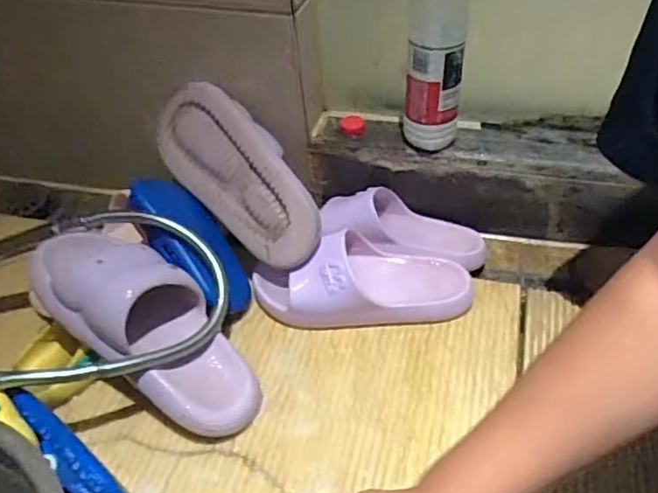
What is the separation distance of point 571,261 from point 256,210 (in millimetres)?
387

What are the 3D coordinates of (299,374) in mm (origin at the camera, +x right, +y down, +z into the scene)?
(-30, 133, 598)

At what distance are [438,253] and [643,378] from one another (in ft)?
1.259

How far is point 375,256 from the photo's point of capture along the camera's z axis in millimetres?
673

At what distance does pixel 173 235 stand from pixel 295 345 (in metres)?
0.174

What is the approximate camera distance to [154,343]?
560 mm

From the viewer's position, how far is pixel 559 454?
1.049 ft

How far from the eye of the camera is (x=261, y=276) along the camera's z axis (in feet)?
2.215

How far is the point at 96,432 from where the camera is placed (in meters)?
0.569

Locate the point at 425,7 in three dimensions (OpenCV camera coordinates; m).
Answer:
(0.103, -0.252, 0.633)

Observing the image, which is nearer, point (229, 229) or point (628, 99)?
point (628, 99)

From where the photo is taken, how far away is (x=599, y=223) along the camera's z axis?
27.41 inches

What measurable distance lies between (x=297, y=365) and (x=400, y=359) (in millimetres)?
108

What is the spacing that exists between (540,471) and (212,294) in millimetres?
406

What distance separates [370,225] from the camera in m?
0.698

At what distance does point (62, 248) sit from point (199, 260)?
0.131 metres

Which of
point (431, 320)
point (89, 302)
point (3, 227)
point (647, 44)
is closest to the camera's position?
point (647, 44)

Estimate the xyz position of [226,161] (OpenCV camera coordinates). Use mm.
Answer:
(-114, -95, 671)

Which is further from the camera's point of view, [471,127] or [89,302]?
[471,127]

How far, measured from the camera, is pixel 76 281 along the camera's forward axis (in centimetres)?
55.4

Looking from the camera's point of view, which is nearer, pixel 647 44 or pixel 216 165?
pixel 647 44

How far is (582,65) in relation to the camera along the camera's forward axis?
67.8 centimetres

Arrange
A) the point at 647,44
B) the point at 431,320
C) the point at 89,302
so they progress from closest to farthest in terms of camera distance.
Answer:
1. the point at 647,44
2. the point at 89,302
3. the point at 431,320
